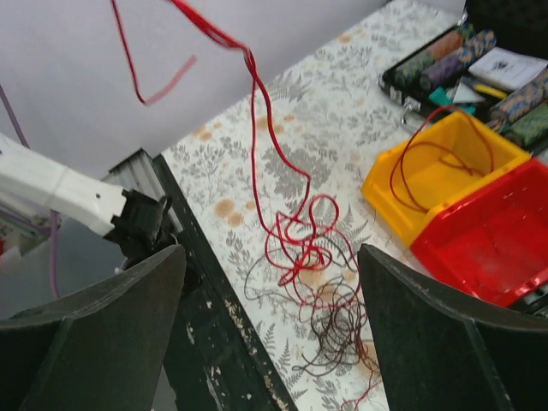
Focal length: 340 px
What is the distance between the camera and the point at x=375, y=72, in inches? Roughly 27.8 inches.
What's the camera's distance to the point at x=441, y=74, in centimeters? Roughly 58.7 centimeters.
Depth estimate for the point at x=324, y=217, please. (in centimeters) Roughly 54.9 centimeters.
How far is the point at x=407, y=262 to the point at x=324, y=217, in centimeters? Roughly 14.4 centimeters.
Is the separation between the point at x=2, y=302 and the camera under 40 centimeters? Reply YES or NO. NO.
